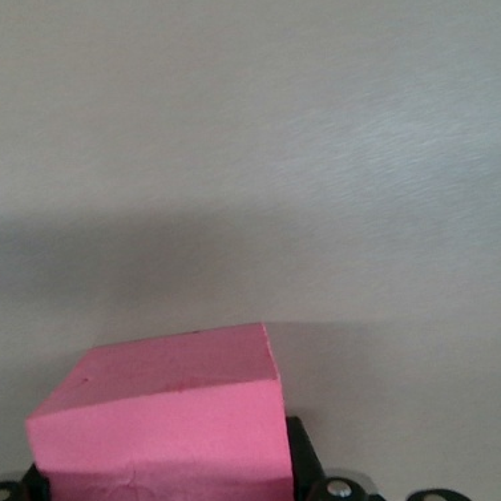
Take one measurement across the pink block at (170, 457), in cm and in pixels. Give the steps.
Real size ≈ 5.7 cm
Edges: (48, 475), (286, 441)
Size in pixels = √((286 - 48)² + (475 - 441)²) = 240 px
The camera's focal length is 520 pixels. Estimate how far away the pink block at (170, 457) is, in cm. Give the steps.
Depth = focal length × real size / size in pixels = 520 × 5.7 / 240 = 12.3 cm
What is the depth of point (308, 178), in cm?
16.5
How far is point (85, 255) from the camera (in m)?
0.169
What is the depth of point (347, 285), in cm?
16.8
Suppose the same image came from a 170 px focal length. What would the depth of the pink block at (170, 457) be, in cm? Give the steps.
Depth = focal length × real size / size in pixels = 170 × 5.7 / 240 = 4.0 cm
